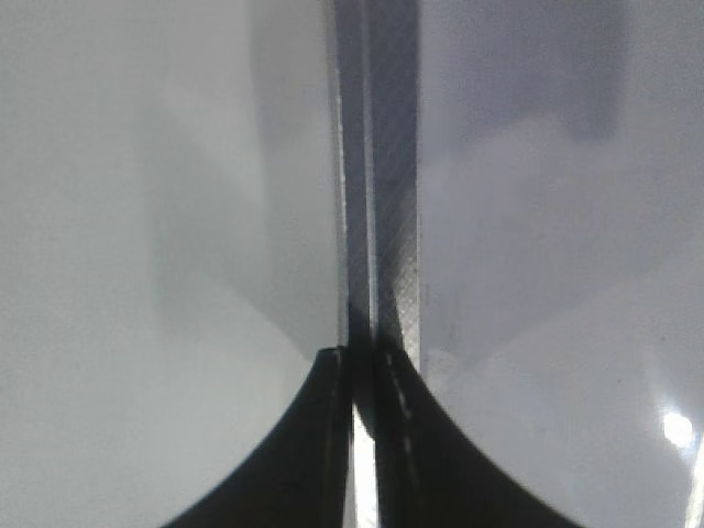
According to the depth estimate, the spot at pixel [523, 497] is 0.07 m from the camera.
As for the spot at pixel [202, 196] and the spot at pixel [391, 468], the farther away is the spot at pixel [202, 196].
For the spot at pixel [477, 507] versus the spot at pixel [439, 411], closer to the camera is the spot at pixel [477, 507].
